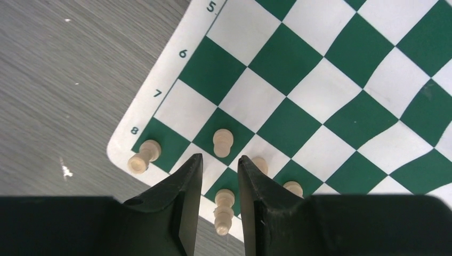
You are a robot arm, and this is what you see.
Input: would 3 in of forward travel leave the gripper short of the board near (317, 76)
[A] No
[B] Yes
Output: A
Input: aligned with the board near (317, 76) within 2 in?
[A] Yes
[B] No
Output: B
